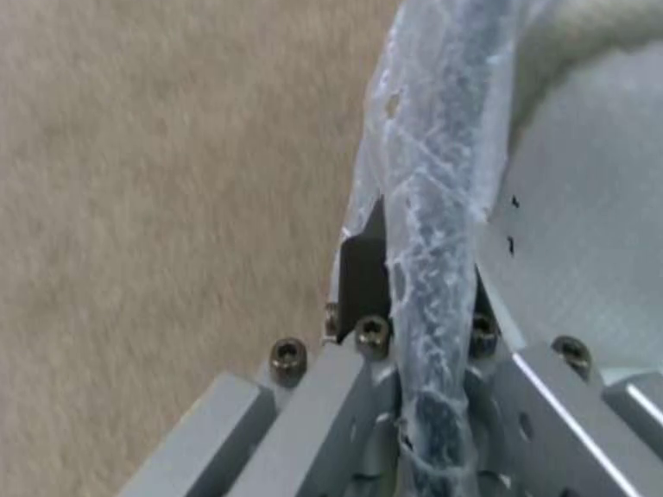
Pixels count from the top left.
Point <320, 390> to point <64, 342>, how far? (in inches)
14.3 in
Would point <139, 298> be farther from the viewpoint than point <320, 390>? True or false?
True
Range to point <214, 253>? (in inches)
14.8 in
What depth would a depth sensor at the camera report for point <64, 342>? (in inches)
14.5 in
